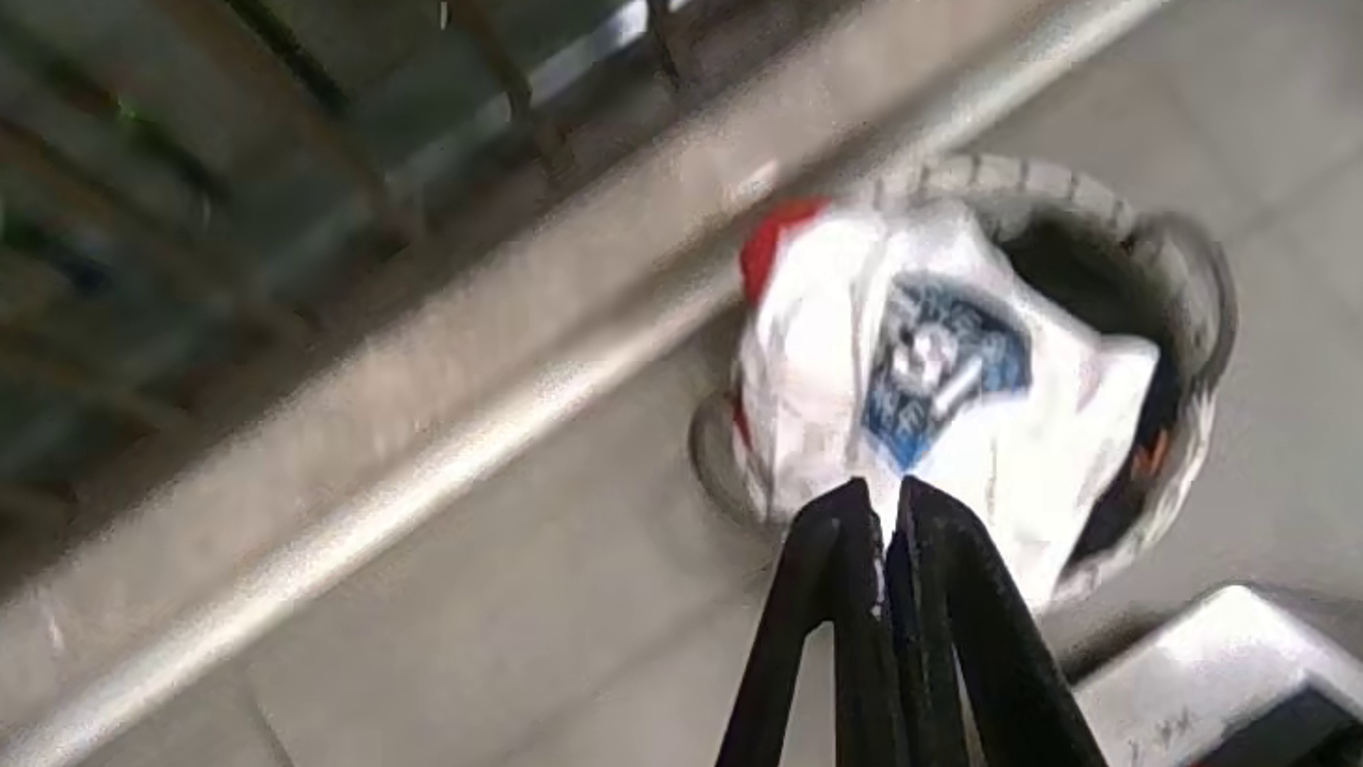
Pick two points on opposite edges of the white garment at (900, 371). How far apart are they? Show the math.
Physical size ≈ 30.4 cm
Opposite edges: (751, 320), (1128, 450)
Size in the image = sqrt((1128 - 751)^2 + (450 - 320)^2) = 399 px
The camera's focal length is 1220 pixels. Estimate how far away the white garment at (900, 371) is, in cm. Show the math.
Distance from the camera = focal length * physical size / size in the image = 1220 * 30.4 / 399 = 93.0 cm
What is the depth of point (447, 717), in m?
1.297
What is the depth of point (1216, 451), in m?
1.248
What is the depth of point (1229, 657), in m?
1.002
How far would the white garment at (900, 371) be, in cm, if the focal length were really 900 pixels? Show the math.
Distance from the camera = focal length * physical size / size in the image = 900 * 30.4 / 399 = 68.6 cm
